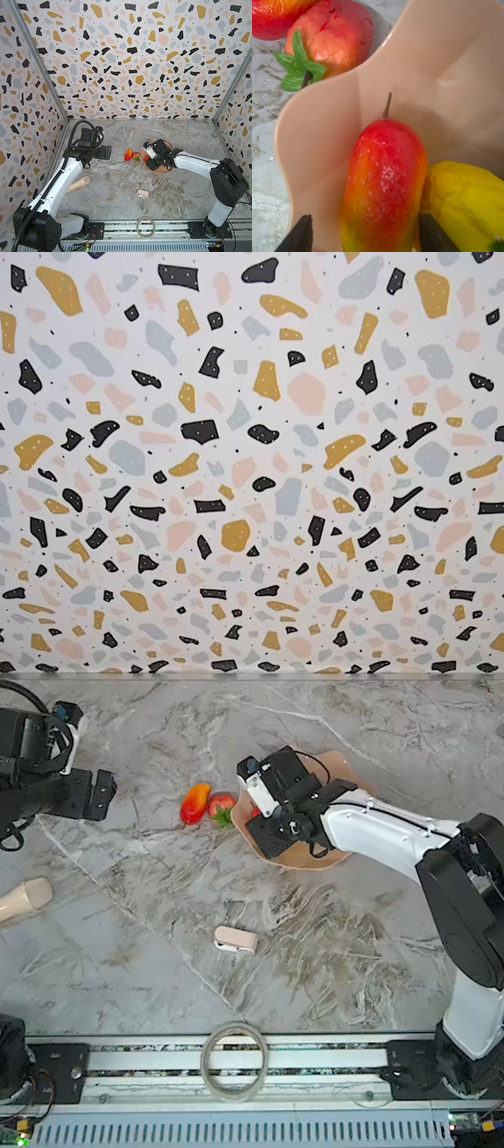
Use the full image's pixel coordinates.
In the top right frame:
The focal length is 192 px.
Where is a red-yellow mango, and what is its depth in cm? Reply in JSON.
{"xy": [383, 198], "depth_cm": 8.7}
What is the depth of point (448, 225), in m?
0.090
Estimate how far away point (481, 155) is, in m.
0.147
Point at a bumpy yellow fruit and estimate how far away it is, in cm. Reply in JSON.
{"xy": [482, 212], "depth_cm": 8.8}
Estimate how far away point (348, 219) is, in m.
0.094
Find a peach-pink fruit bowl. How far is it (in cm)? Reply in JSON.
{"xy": [467, 49], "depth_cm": 11.9}
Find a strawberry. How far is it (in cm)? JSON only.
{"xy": [335, 35], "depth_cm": 11.2}
